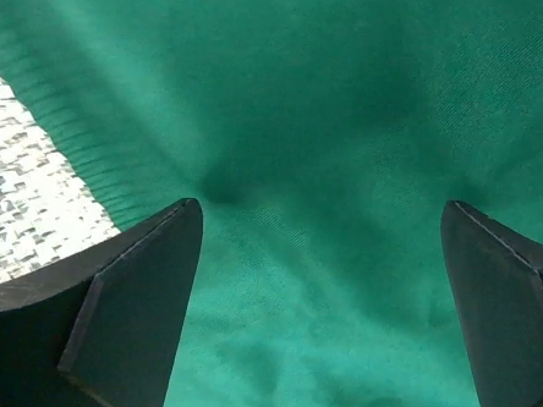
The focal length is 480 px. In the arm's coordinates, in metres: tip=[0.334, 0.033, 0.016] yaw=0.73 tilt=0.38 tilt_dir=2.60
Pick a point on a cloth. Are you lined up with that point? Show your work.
Cloth: at (322, 43)
Going straight down, the gripper lands at: (315, 190)
Error right in the picture ≈ 0.002 m
Error up in the picture ≈ 0.048 m
Picture right, in the arm's axes = (cos(yaw), sin(yaw)) = (cos(0.73), sin(0.73)) = (0.745, 0.667)
Picture up, in the arm's axes = (-sin(yaw), cos(yaw)) = (-0.667, 0.745)
Move = error right × picture right + error up × picture up = 0.002 × (0.745, 0.667) + 0.048 × (-0.667, 0.745) = (-0.031, 0.037) m
Target = tip + move = (0.334, 0.033) + (-0.031, 0.037) = (0.303, 0.070) m
Length of the move = √((-0.031)² + 0.037²) = 0.048 m
Lined up (within 0.02 m)? 0.048 ≥ 0.02, so no
